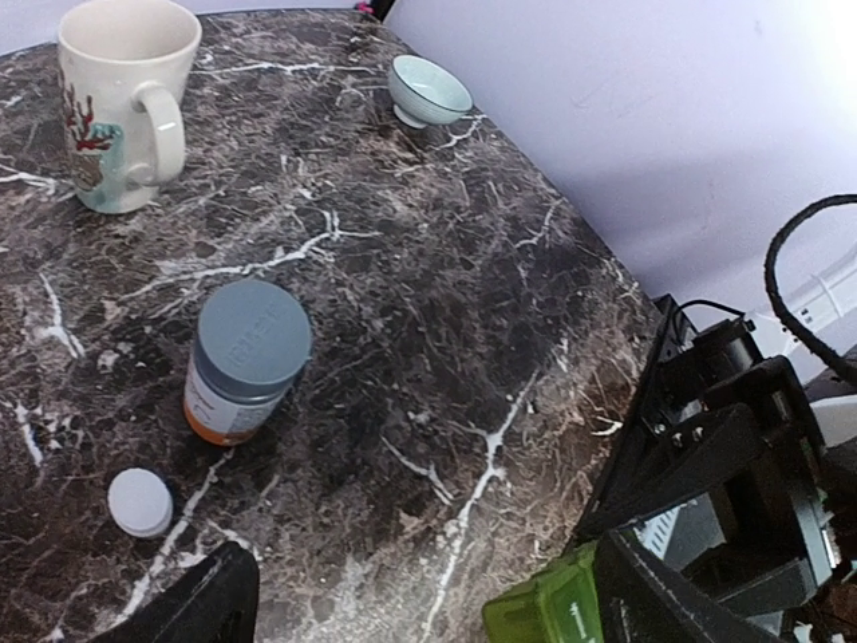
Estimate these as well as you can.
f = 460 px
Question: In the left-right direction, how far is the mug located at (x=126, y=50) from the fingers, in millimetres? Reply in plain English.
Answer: Taken left-right from the claw, the mug located at (x=126, y=50) is located 200 mm to the left.

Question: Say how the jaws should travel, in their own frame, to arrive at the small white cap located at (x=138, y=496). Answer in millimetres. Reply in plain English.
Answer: The TCP reaches the small white cap located at (x=138, y=496) after a tool-frame translation of 128 mm to the left, 54 mm down and 61 mm forward.

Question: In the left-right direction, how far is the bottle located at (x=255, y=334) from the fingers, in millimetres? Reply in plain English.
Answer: Taken left-right from the claw, the bottle located at (x=255, y=334) is located 72 mm to the left.

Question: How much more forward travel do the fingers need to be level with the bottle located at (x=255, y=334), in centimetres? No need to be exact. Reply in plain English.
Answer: Measured along the approach axis, the fingertips are short of the bottle located at (x=255, y=334) by 11 cm.

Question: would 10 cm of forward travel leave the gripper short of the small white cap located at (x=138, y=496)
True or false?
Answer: false

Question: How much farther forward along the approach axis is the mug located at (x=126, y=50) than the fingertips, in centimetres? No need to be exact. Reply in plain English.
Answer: In the pointing direction, the distance still to close between the jaws and the mug located at (x=126, y=50) is 22 cm.

